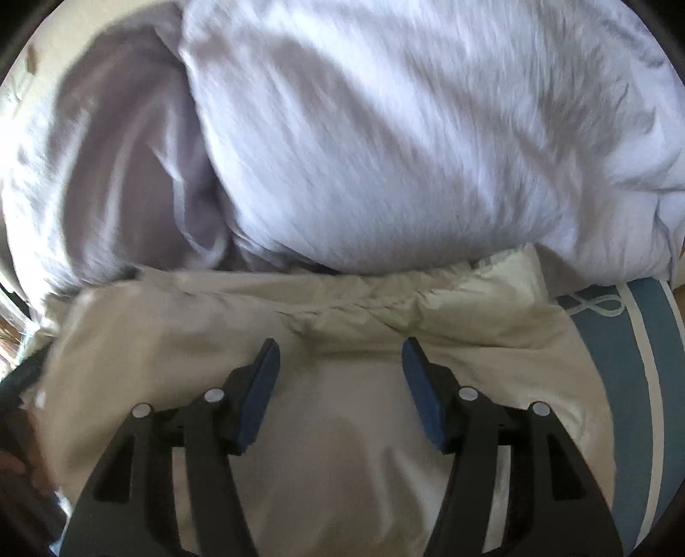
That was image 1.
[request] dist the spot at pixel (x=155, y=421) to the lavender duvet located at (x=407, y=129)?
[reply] ~13.6 cm
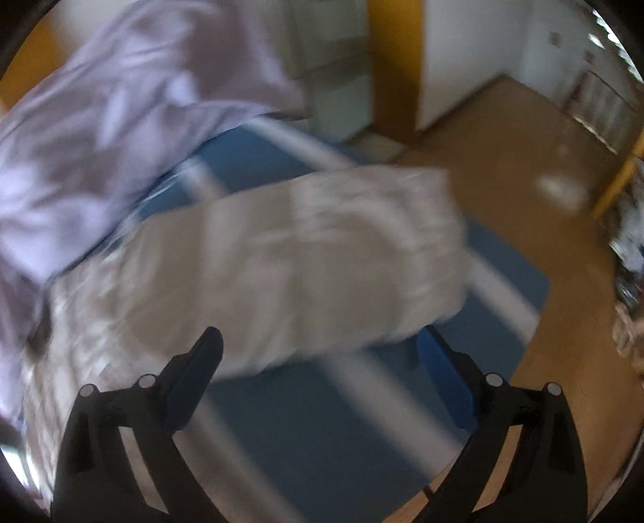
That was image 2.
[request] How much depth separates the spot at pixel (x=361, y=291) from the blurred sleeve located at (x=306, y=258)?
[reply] ~2.6 cm
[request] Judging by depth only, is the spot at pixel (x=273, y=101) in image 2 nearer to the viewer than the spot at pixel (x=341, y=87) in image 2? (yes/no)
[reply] yes
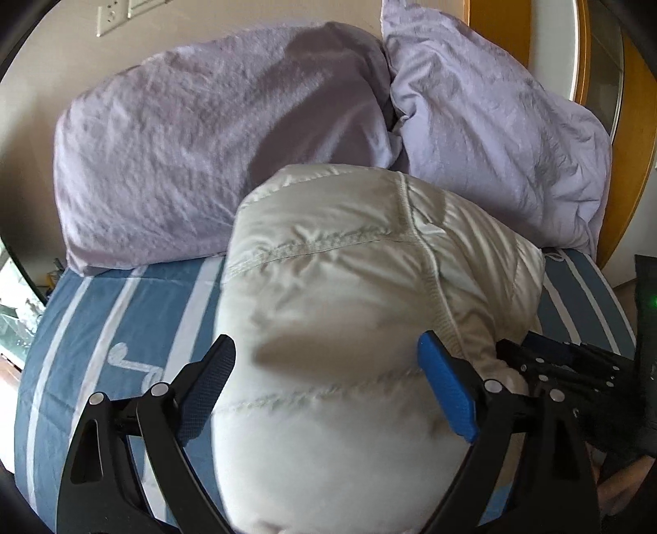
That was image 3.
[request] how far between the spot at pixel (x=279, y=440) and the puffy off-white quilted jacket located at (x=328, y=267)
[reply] ~9.3 cm
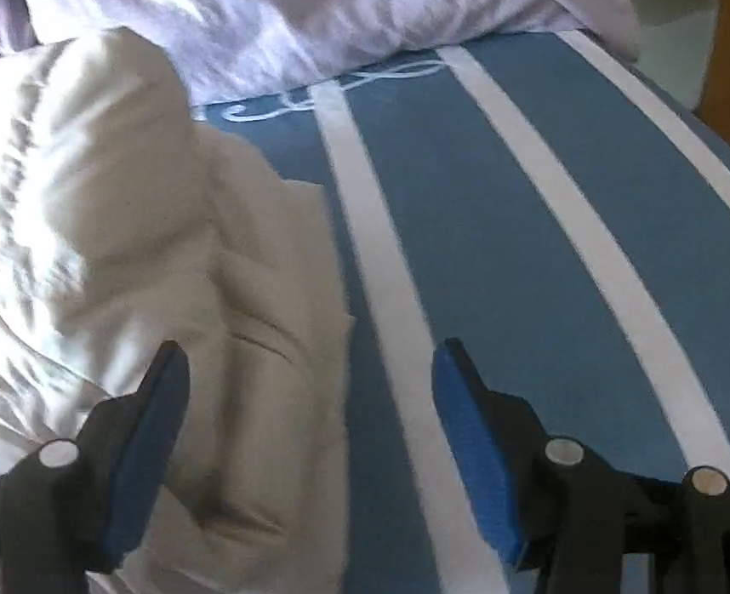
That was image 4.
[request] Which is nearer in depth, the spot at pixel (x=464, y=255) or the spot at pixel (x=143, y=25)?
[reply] the spot at pixel (x=464, y=255)
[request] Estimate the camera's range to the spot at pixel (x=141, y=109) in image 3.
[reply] ~20.3 cm
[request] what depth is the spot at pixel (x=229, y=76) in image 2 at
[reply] ~29.2 cm
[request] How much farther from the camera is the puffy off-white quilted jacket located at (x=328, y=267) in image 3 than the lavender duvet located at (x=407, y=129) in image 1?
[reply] 4.9 cm
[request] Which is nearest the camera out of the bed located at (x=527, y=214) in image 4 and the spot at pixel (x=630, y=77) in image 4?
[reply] the bed located at (x=527, y=214) in image 4
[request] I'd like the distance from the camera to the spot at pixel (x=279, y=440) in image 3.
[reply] ~9.2 cm
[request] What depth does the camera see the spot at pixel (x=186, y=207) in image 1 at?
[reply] ~17.2 cm
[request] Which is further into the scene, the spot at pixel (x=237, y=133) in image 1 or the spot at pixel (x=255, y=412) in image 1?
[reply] the spot at pixel (x=237, y=133) in image 1
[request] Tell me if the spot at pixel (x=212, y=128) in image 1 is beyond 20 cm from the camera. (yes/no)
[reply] no
